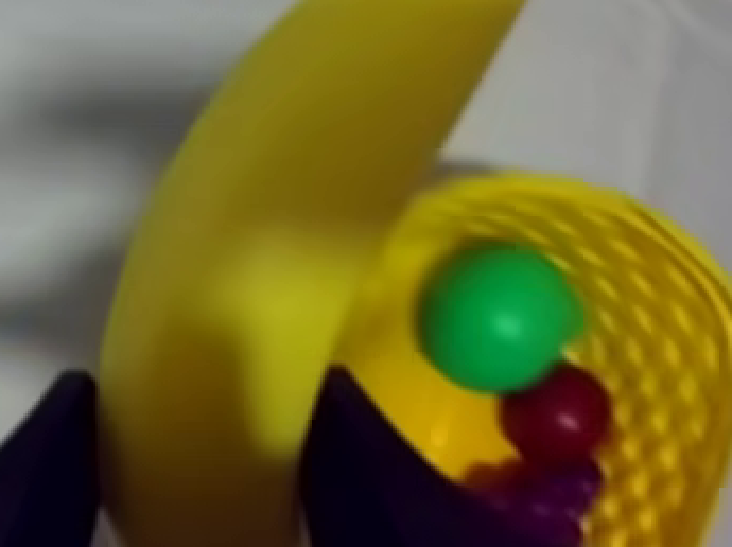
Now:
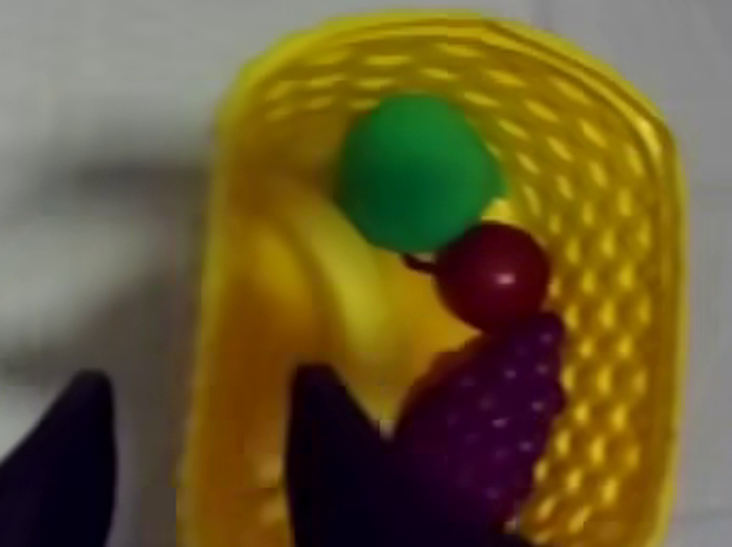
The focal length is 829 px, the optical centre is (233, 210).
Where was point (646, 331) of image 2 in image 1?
[672, 513]
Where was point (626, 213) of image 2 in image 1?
[687, 398]
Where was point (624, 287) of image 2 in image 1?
[664, 465]
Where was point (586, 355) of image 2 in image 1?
[608, 512]
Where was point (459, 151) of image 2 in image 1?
[558, 306]
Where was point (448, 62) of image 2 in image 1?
[578, 222]
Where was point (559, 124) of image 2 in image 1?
[652, 298]
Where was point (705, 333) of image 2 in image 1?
hidden
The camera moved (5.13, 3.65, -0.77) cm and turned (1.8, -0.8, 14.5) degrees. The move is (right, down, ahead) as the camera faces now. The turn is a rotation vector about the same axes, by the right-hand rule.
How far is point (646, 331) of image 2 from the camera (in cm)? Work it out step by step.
In image 1: (672, 513)
Lens distortion: too large to triangulate
Depth by eye ≈ 28.7 cm
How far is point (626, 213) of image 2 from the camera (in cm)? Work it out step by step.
In image 1: (687, 398)
Lens distortion: too large to triangulate
Depth by eye ≈ 30.4 cm
